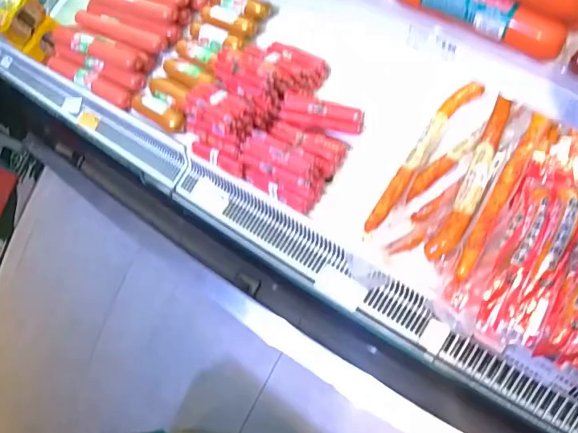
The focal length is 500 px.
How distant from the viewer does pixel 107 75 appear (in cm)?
119.8

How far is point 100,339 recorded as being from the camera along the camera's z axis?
1.588 meters

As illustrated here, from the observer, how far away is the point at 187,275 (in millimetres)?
1385

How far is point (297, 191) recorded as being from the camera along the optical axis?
0.852 metres

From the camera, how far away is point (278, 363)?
121.9 cm

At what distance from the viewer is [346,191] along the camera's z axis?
86.5 cm

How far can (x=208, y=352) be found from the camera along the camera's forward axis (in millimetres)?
1326

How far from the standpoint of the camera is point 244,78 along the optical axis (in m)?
0.878

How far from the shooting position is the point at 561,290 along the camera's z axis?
0.643 metres
